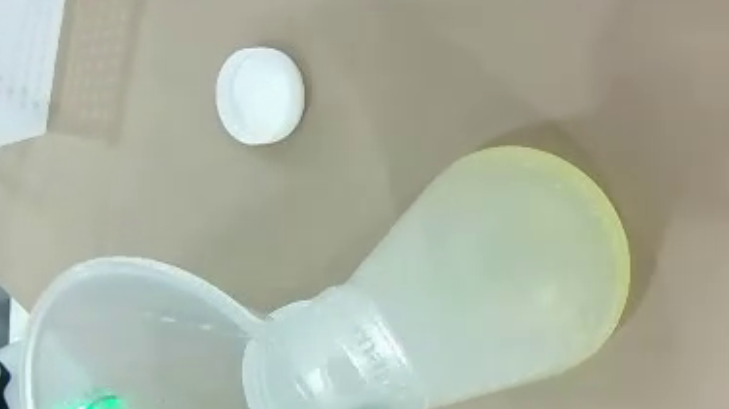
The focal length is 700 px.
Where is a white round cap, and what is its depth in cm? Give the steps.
Position in the image: (260, 94)
Endpoints: (260, 47), (260, 144)
Size in the image = 144 - 47 = 97 px
Physical size: about 5.3 cm
Depth = focal length * physical size / size in the image = 700 * 5.3 / 97 = 38.2 cm
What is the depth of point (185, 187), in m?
0.43
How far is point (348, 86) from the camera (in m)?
0.35
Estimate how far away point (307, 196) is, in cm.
38.1
